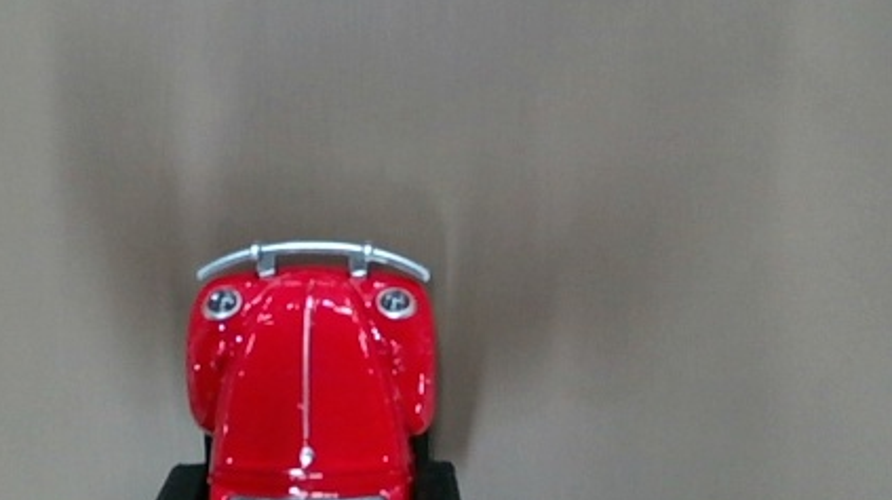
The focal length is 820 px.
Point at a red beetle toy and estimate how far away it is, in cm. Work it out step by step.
Position in the image: (313, 353)
Edges: (209, 469), (412, 469)
Size in the image = 412 - 209 = 203 px
Physical size ≈ 3.3 cm
Distance = focal length · physical size / size in the image = 820 · 3.3 / 203 = 13.3 cm
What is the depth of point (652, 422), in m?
0.16
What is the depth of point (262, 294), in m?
0.14
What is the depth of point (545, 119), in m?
0.15
